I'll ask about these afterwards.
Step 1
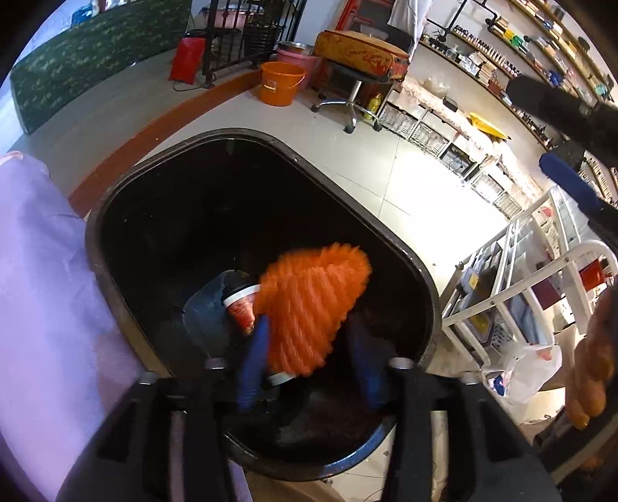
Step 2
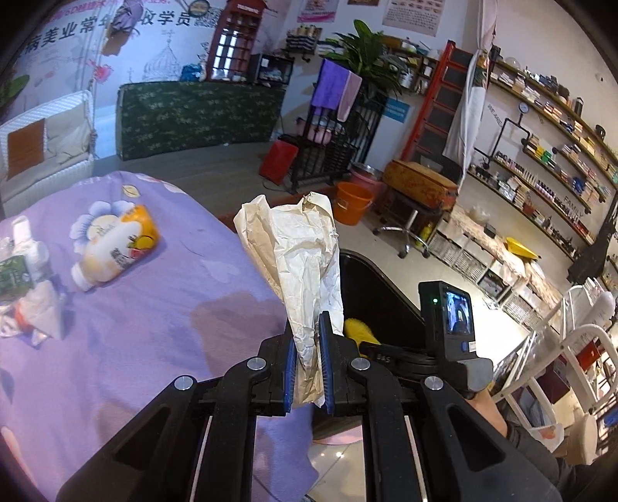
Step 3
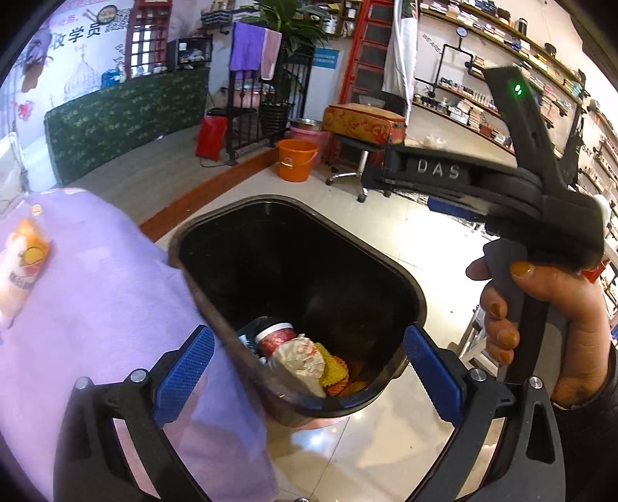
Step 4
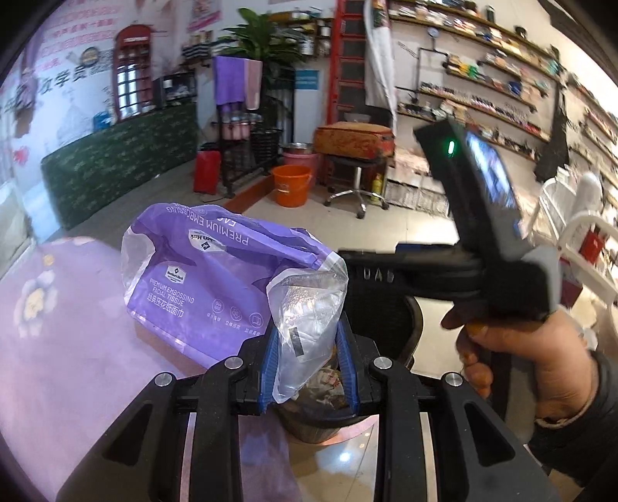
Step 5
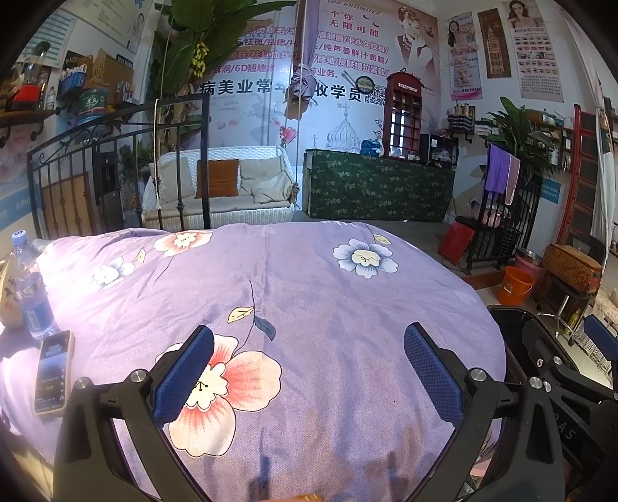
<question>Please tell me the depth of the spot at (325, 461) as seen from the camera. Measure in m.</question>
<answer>The distance between the lens and the spot at (325, 461) is 0.150 metres.</answer>
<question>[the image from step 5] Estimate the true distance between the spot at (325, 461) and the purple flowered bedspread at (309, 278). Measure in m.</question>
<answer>The segment joining the spot at (325, 461) and the purple flowered bedspread at (309, 278) has a length of 0.325 metres.</answer>
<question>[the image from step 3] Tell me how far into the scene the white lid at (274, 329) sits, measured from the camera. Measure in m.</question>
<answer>The camera is separated from the white lid at (274, 329) by 0.427 metres.</answer>
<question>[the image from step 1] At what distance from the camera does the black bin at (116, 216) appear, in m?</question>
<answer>The camera sees the black bin at (116, 216) at a depth of 0.162 metres.</answer>
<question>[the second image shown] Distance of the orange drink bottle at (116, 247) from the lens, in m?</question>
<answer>From the lens, the orange drink bottle at (116, 247) is about 0.214 metres away.</answer>
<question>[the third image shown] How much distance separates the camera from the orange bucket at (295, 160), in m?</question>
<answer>Looking through the camera, the orange bucket at (295, 160) is about 1.540 metres away.</answer>
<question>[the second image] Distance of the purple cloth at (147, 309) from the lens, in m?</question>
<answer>In camera coordinates, the purple cloth at (147, 309) has a depth of 0.202 metres.</answer>
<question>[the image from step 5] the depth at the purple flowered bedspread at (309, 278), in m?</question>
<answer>The purple flowered bedspread at (309, 278) sits 0.443 metres from the camera.</answer>
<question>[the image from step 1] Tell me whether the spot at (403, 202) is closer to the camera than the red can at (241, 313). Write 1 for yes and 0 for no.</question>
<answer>0</answer>
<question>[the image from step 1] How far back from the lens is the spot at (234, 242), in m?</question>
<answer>The estimated depth of the spot at (234, 242) from the camera is 0.365 metres.</answer>
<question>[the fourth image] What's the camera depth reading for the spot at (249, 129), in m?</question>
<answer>The range from the camera to the spot at (249, 129) is 1.527 metres.</answer>
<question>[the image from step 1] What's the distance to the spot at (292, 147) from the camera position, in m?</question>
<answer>The spot at (292, 147) has a depth from the camera of 1.133 metres.</answer>
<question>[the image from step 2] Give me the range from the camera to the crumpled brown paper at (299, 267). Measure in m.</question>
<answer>Looking through the camera, the crumpled brown paper at (299, 267) is about 0.115 metres away.</answer>
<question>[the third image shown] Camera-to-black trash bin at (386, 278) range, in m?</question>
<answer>Looking through the camera, the black trash bin at (386, 278) is about 0.280 metres away.</answer>
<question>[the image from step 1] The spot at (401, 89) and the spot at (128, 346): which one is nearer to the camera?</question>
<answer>The spot at (401, 89) and the spot at (128, 346) differ in depth, and the closer of them is the spot at (128, 346).</answer>
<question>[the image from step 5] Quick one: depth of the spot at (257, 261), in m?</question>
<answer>The distance between the lens and the spot at (257, 261) is 0.482 metres.</answer>
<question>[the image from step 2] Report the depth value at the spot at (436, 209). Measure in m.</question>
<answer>The distance between the lens and the spot at (436, 209) is 1.362 metres.</answer>
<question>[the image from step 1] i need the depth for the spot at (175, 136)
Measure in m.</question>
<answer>The spot at (175, 136) appears at a camera distance of 0.987 metres.</answer>
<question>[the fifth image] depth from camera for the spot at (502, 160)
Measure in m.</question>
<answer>Along the camera's viewing axis, the spot at (502, 160) is 1.144 metres out.</answer>
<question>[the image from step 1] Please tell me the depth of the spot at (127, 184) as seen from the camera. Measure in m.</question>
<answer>The distance between the lens and the spot at (127, 184) is 0.164 metres.</answer>
